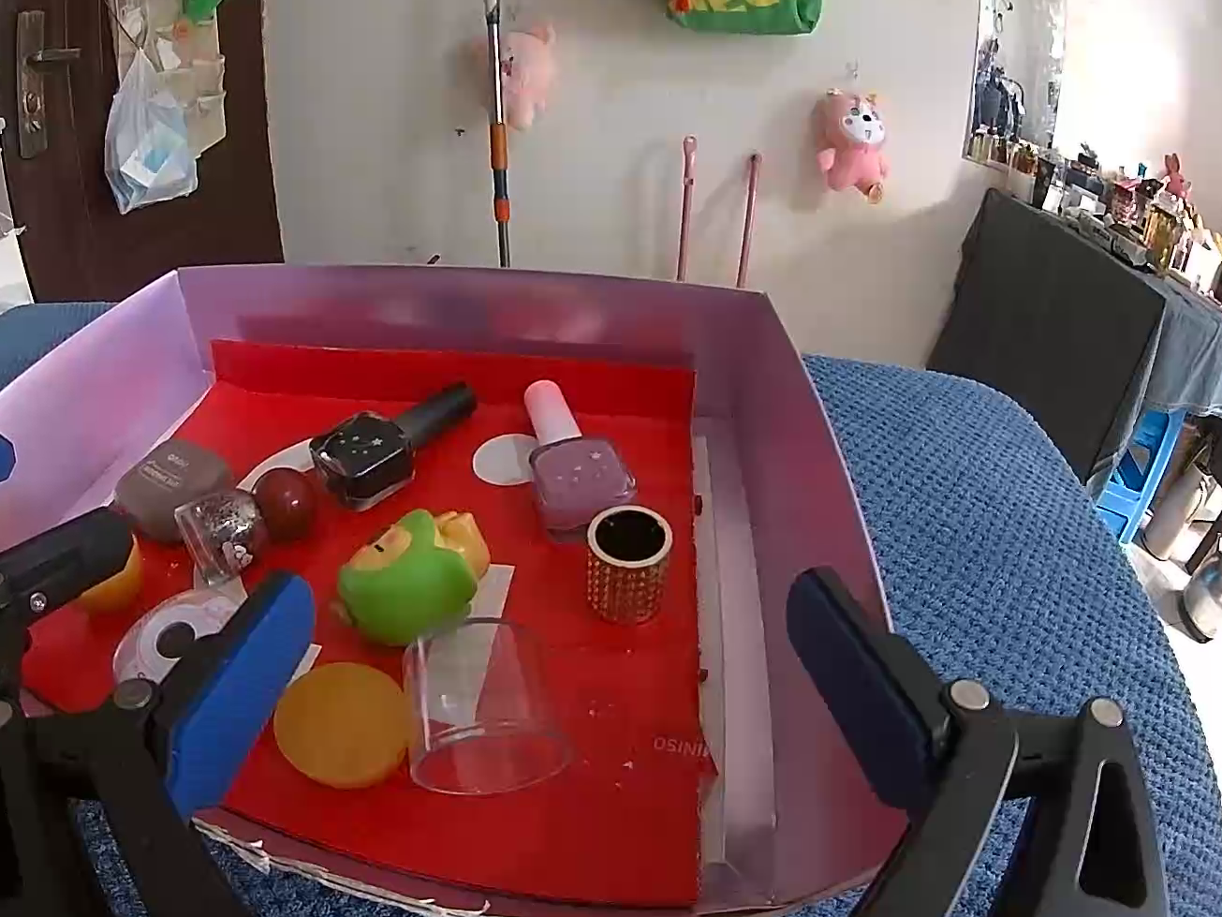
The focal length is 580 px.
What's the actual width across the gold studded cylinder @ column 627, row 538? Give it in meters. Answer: 0.023 m wide.
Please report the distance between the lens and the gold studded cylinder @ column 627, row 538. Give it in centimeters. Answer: It's roughly 17.7 cm from the lens.
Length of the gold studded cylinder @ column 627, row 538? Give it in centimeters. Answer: 3.8 cm.
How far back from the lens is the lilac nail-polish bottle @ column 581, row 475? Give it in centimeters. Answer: The depth is 20.4 cm.
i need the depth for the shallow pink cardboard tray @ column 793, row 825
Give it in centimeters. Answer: Around 10.5 cm.
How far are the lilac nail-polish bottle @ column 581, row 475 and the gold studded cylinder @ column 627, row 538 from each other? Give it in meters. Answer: Around 0.035 m, point to point.
